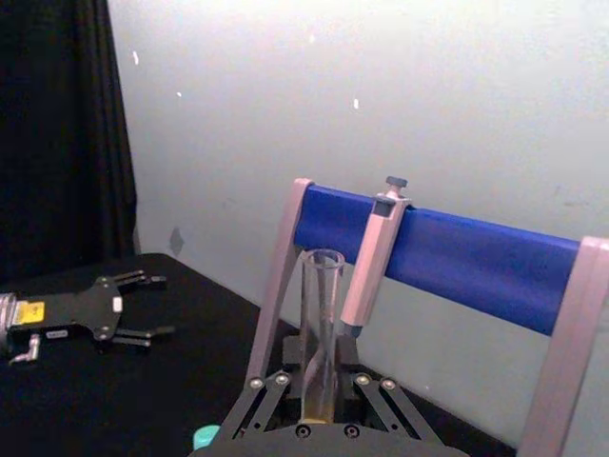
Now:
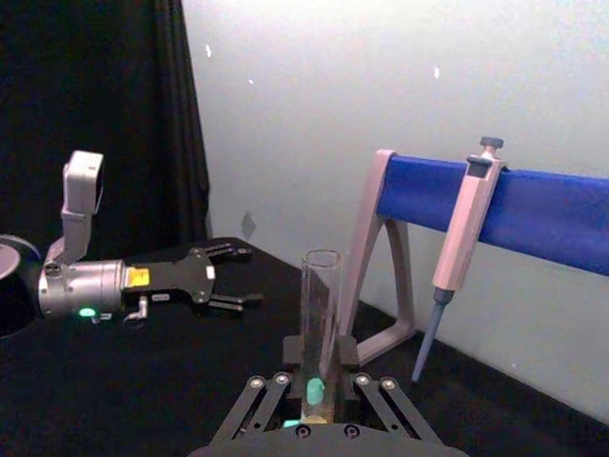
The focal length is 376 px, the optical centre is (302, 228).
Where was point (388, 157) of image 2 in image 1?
[305, 186]
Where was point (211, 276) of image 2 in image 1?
[118, 309]
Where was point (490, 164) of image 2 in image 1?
[394, 203]
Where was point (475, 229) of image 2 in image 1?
[381, 266]
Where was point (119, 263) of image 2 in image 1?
[7, 297]
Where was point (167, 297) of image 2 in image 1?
[65, 333]
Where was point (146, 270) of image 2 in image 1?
[41, 304]
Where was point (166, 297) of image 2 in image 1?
[64, 333]
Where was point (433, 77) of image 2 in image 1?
[352, 107]
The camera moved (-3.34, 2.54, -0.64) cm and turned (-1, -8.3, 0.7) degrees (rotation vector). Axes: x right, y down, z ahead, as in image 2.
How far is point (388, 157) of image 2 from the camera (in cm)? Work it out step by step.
In image 1: (305, 186)
Lens distortion: small
Corrected for the turn = (305, 186) rotated by (1, 8.3, -0.7) degrees = (359, 178)
Disparity in x = 359 − 388 = -29 px
Pixels from centre = 359 − 302 = 57 px
Depth = (focal length × move right − pixels from centre × move ahead) / disparity = (376 × (-3.34) − 57 × (-0.64)) / (-29) = (-1255.84 − (-36.48)) / (-29) = -1219.36 / (-29) = 42.0 cm
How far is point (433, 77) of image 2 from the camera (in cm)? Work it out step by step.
In image 1: (352, 107)
Lens distortion: small
Corrected for the turn = (352, 107) rotated by (1, 8.3, -0.7) degrees = (408, 95)
Disparity in x = 408 − 433 = -25 px
Pixels from centre = 408 − 302 = 106 px
Depth = (focal length × move right − pixels from centre × move ahead) / disparity = (376 × (-3.34) − 106 × (-0.64)) / (-25) = (-1255.84 − (-67.84)) / (-25) = -1188 / (-25) = 47.5 cm
